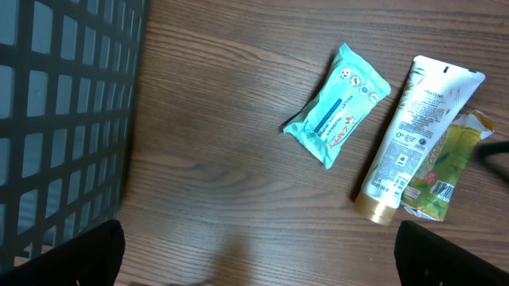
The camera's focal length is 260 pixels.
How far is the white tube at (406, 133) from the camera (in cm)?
31.5
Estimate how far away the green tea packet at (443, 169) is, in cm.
29.9
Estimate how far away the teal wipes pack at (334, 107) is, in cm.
30.7
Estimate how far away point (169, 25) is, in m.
0.322
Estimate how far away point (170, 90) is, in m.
0.334
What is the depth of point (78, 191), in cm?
21.2
